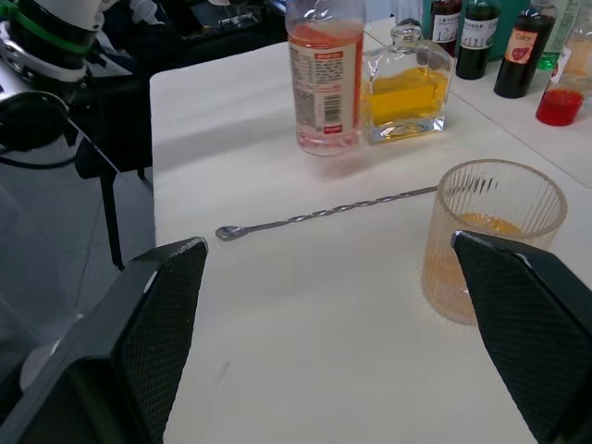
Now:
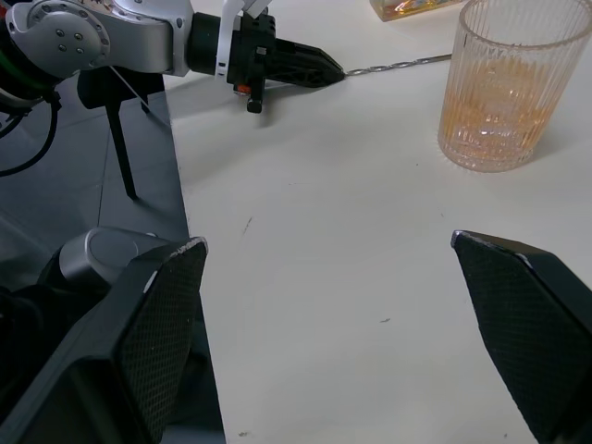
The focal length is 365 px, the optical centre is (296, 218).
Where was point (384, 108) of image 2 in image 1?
[368, 243]
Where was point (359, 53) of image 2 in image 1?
[346, 178]
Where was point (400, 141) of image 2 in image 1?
[382, 283]
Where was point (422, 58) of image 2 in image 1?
[405, 192]
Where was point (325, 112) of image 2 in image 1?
[309, 243]
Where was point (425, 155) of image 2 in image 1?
[407, 302]
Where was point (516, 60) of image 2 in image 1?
hidden
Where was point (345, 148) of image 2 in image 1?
[328, 287]
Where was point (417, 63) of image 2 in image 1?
[400, 197]
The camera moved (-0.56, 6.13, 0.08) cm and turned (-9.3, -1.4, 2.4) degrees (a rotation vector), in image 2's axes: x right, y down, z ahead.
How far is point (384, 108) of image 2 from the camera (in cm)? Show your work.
Same point in image 1: (368, 243)
Lens distortion: small
With the camera's turn undone = (368, 243) rotated by (9.3, 1.4, -2.4) degrees = (377, 180)
Shift in y = 180 - 108 = 72 px
Pixels from centre = 180 - 218 = -38 px
Depth = (focal length * move down - pixels from centre * move ahead) / shift = (365 * 6.13 - (-38) * 0.08) / 72 = (2237.45 - (-3.04)) / 72 = 2240.49 / 72 = 31.1 cm
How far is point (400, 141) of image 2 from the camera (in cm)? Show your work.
Same point in image 1: (382, 283)
Lens distortion: small
With the camera's turn undone = (382, 283) rotated by (9.3, 1.4, -2.4) degrees = (392, 220)
Shift in y = 220 - 141 = 79 px
Pixels from centre = 220 - 218 = 2 px
Depth = (focal length * move down - pixels from centre * move ahead) / shift = (365 * 6.13 - 2 * 0.08) / 79 = (2237.45 - 0.16) / 79 = 2237.29 / 79 = 28.3 cm
